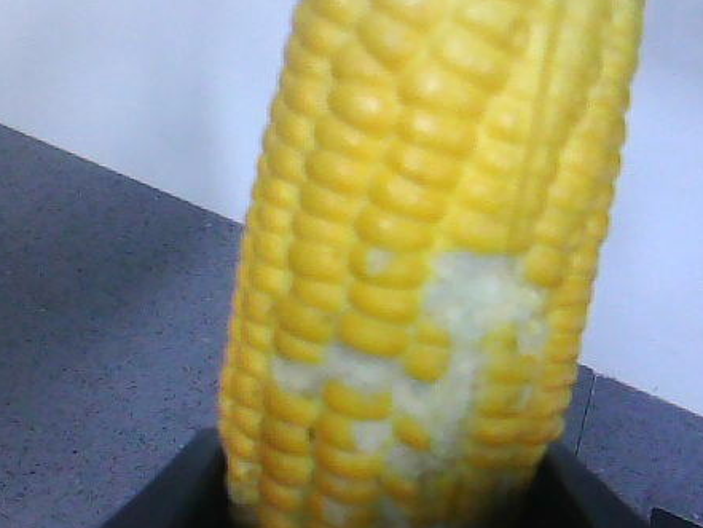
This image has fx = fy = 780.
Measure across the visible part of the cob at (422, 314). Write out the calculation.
Actual span ~ 4.4 cm
Endpoints: (238, 279), (579, 345)
Span in the image = sqrt((579 - 238)**2 + (345 - 279)**2) = 347 px
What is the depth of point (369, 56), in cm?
8.4
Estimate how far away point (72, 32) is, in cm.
57.4
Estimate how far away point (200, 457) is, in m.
0.105
